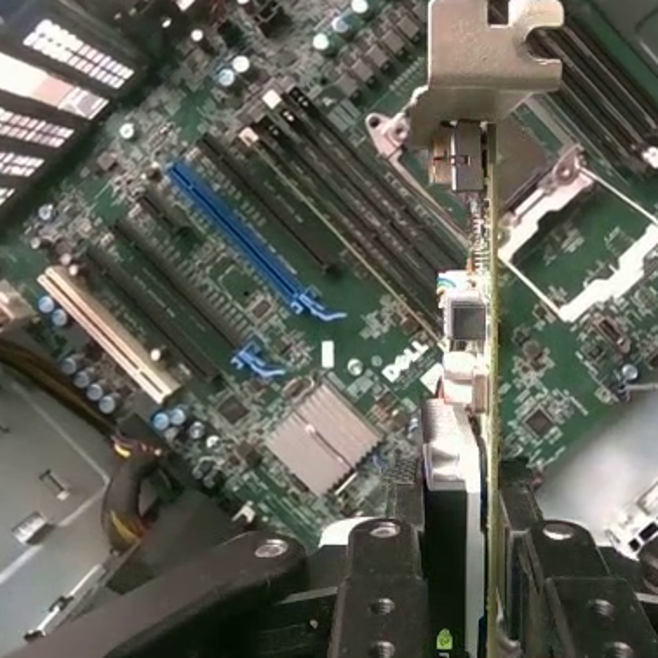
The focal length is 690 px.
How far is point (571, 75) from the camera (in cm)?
34.2
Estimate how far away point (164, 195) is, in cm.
34.5
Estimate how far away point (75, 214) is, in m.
0.346
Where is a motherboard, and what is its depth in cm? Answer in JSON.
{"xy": [234, 274], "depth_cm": 34.8}
